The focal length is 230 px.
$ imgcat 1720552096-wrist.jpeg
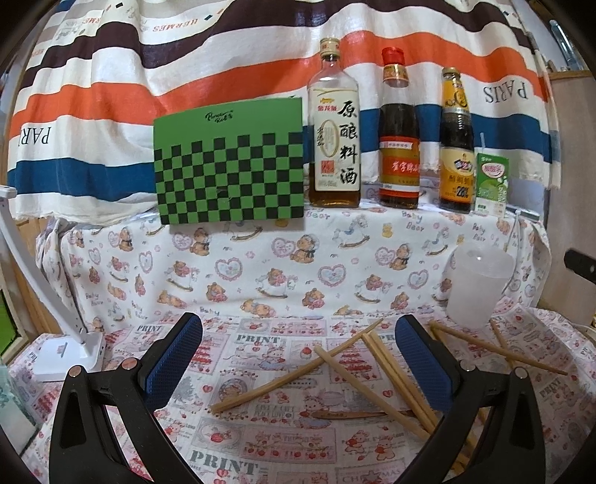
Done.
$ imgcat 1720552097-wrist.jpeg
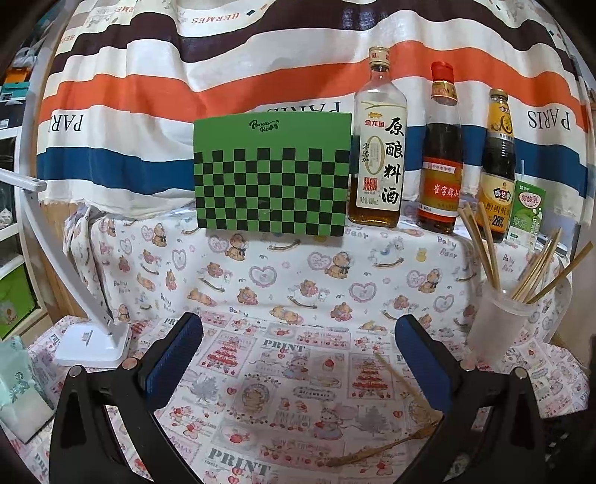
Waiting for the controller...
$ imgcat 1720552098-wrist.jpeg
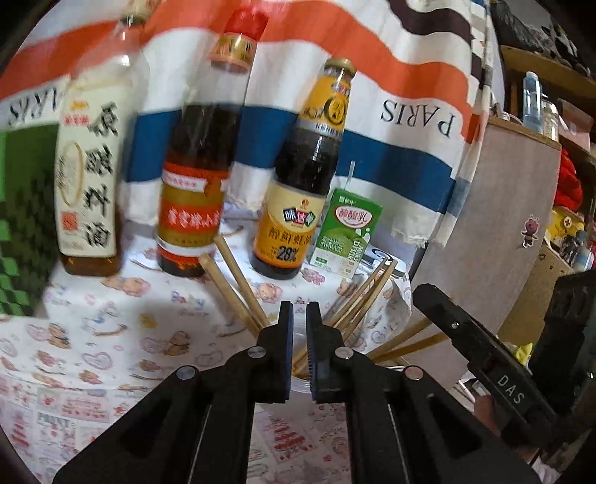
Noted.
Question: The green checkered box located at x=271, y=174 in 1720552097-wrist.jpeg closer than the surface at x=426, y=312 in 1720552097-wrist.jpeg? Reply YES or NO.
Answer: YES

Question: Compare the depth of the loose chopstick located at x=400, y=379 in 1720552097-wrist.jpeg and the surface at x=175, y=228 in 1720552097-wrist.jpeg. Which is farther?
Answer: That's the surface at x=175, y=228 in 1720552097-wrist.jpeg.

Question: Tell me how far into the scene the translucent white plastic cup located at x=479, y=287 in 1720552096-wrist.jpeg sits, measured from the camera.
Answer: Estimated at 8.6 in.

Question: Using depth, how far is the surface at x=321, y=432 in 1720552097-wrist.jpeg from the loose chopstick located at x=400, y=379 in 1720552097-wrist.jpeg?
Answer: I'd say 4.5 in.

